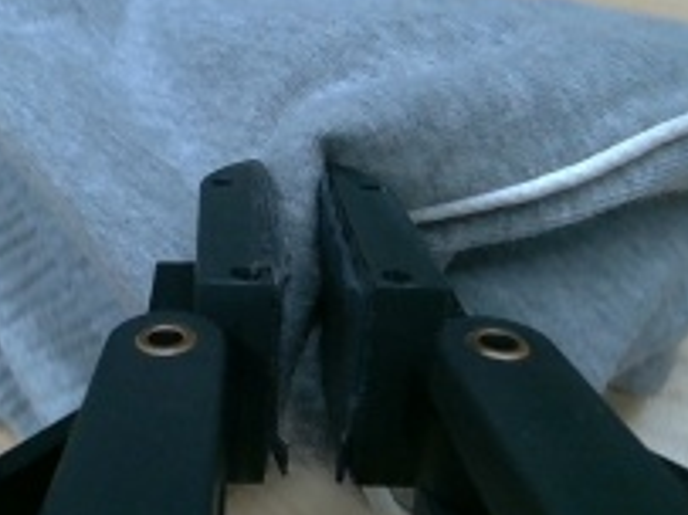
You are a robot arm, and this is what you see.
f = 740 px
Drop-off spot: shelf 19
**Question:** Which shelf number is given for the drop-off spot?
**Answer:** Shelf 19

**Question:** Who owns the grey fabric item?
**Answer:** The photo can't show who owns it.

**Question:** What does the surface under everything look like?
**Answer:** A pale, light tan surface

**Question:** the point at (513, 59) or the point at (421, 306) nearer to camera
**Answer:** The point at (421, 306)

**Question:** Looking at this photo, what's the depth of the spot at (645, 143)? (Unit: cm)
**Answer:** 10.6cm

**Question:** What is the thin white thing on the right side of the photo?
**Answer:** A white cord or piping

**Question:** What's the camera depth reading for the point at (554, 177)? (Unit: cm)
**Answer:** 10.7cm

**Question:** How far is the spot at (645, 143) from the point at (391, 59)? (Unit: cm)
**Answer:** 3.9cm

